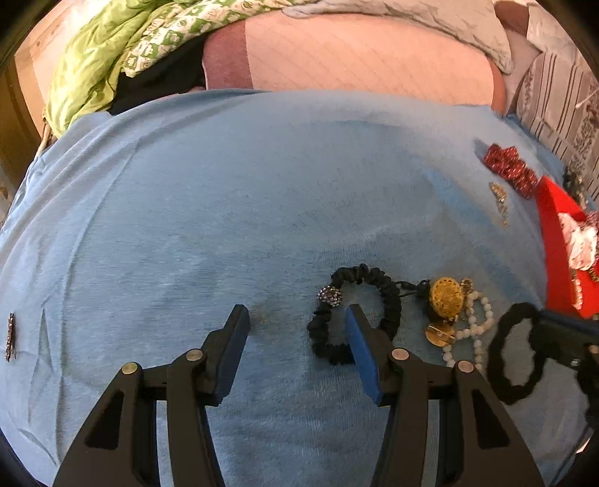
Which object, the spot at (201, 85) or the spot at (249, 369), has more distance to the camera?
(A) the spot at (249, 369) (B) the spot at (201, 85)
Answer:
(B) the spot at (201, 85)
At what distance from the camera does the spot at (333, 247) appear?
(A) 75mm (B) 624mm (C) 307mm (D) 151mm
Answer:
(D) 151mm
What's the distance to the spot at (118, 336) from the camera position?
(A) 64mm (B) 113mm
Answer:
(B) 113mm
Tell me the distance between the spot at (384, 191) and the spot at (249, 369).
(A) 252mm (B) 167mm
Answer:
(B) 167mm
